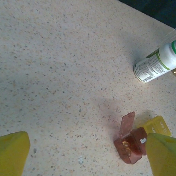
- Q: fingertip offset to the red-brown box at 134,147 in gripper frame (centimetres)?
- 7.4 centimetres right, 10.9 centimetres down, 8.8 centimetres forward.
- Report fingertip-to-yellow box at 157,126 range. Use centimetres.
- 21.0 centimetres.
